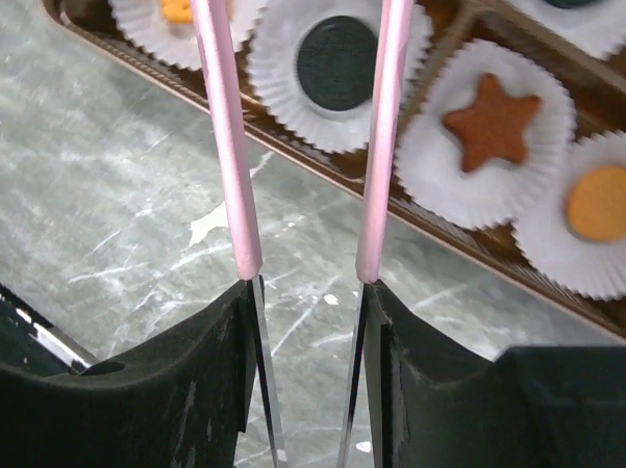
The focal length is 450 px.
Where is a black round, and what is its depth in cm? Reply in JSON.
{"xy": [340, 45], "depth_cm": 22.3}
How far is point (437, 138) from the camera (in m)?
0.24
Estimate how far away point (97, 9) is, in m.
0.21
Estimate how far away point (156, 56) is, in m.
0.22
